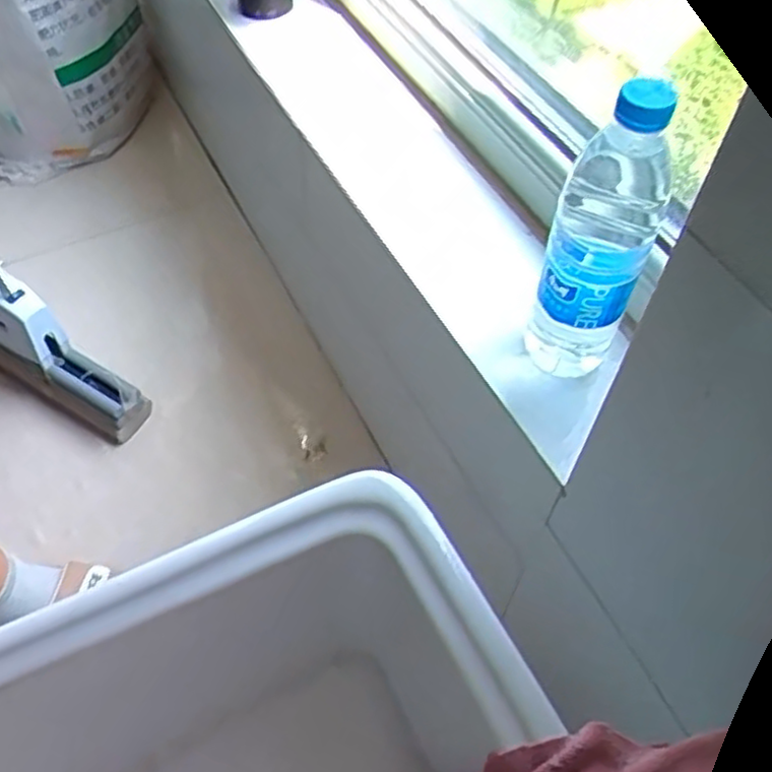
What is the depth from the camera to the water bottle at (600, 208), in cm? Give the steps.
Edge pixels: (662, 78), (545, 371)
Actual size across the line of sight ≈ 21.0 cm
Size in the image = √((662 - 545)² + (371 - 78)²) = 315 px
Focal length ≈ 730 px
Distance from the camera = focal length · actual size / size in the image = 730 · 21.0 / 315 = 48.7 cm
